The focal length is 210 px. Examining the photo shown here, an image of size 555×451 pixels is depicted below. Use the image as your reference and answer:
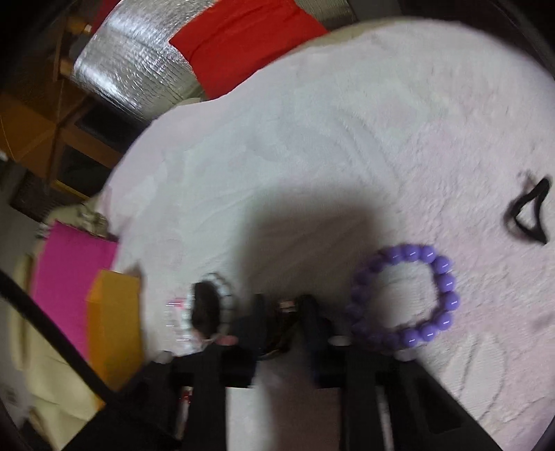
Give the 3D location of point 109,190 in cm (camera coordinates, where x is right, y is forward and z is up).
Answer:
(-51.7, 47.5, 16.6)

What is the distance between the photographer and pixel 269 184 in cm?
16.9

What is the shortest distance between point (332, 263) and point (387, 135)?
9.9 cm

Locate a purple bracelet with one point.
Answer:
(406, 300)

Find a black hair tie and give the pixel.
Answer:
[531, 215]

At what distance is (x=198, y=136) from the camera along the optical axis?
1.056 ft

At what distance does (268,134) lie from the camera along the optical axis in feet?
0.651

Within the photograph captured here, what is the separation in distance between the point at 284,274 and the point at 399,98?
0.556 feet

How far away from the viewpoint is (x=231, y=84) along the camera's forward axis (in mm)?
447

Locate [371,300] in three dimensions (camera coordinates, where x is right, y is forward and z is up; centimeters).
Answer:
(4.6, 9.9, -2.8)

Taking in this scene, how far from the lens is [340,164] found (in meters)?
0.137

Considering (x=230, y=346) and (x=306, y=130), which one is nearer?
(x=230, y=346)

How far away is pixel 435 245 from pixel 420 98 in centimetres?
12.7

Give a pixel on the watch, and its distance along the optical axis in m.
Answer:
(286, 305), 0.119 m

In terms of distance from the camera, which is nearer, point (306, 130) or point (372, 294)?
point (372, 294)

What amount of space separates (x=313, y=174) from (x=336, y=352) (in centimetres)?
11.8

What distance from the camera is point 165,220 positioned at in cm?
27.2

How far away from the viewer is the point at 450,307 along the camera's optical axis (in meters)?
0.074

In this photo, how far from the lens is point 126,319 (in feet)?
0.695

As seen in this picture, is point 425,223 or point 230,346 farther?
point 425,223
